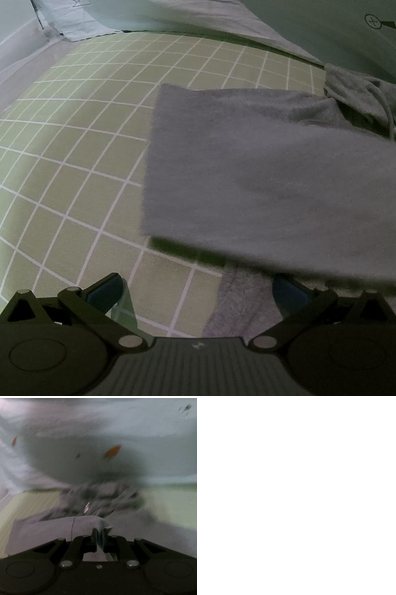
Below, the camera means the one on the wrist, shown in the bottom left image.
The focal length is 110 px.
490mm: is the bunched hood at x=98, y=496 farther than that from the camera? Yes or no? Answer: No.
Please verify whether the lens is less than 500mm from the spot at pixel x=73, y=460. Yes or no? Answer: Yes.
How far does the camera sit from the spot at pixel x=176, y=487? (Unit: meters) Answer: Roughly 0.348m.
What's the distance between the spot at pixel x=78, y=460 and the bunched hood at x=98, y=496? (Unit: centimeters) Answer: Roughly 14.4cm.
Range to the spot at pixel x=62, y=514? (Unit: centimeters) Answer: Roughly 30.7cm.
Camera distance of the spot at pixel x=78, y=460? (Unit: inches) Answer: Roughly 14.6in.
